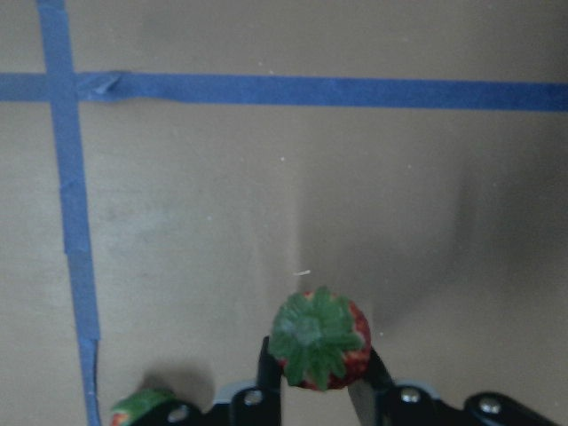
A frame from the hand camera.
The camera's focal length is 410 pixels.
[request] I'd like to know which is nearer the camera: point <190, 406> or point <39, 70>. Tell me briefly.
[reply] Point <190, 406> is closest.
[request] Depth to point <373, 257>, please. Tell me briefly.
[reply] About 0.165 m.
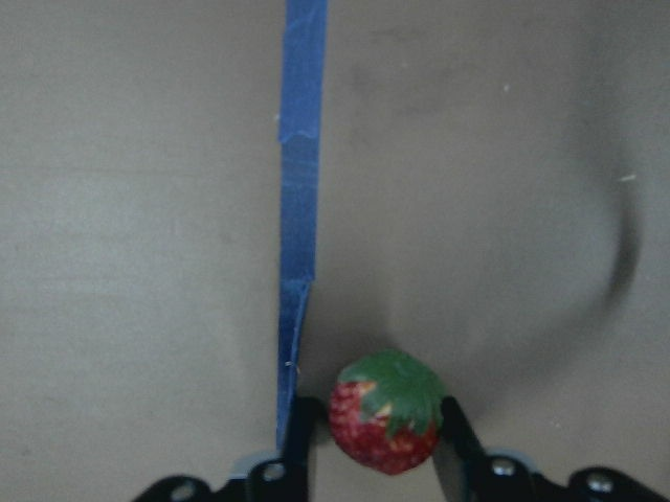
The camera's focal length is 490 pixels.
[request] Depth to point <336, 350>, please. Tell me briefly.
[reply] About 0.147 m.
